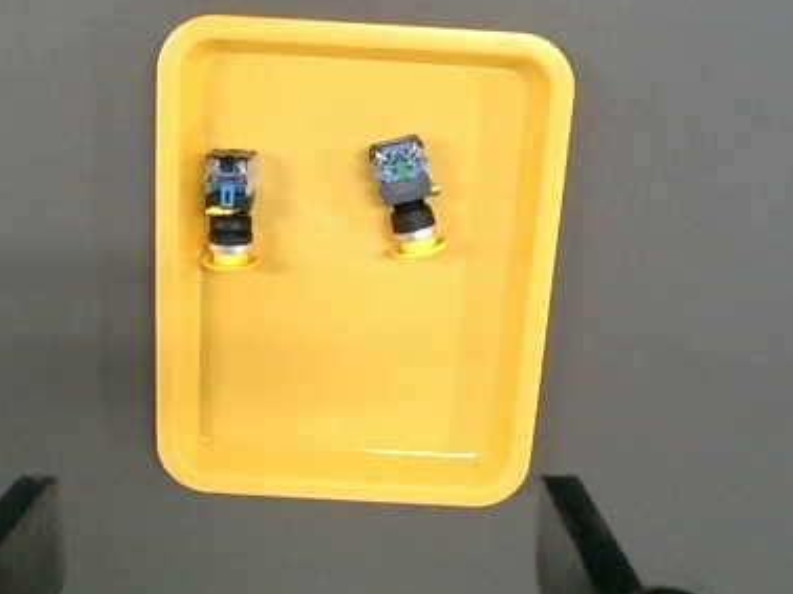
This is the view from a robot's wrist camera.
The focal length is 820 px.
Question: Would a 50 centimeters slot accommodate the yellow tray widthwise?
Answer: Yes.

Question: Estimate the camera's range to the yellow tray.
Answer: 58.6 centimeters from the camera.

